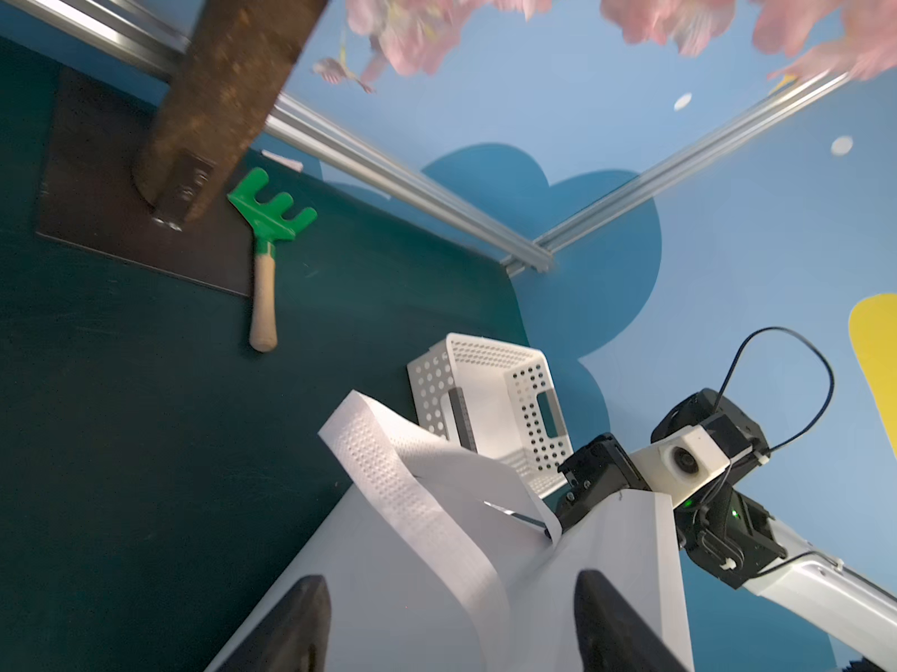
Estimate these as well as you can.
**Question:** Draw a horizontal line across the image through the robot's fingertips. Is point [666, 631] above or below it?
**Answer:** Below

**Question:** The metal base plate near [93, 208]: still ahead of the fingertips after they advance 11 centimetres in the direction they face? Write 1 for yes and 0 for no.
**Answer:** 1

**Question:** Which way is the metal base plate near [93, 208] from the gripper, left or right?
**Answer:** Left

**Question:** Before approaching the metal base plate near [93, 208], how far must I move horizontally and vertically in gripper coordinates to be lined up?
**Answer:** 25.7 centimetres left and 5.7 centimetres up

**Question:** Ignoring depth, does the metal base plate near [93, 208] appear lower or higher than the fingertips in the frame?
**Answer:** Higher

